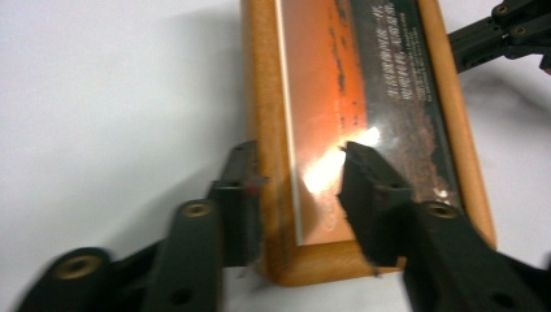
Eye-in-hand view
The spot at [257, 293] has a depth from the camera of 0.12m.
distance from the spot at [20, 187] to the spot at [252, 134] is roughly 0.09m
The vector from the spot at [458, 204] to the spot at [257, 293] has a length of 0.11m.
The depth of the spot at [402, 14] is 0.17m.
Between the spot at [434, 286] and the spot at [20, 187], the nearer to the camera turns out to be the spot at [434, 286].
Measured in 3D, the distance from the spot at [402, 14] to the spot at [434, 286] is 0.16m.
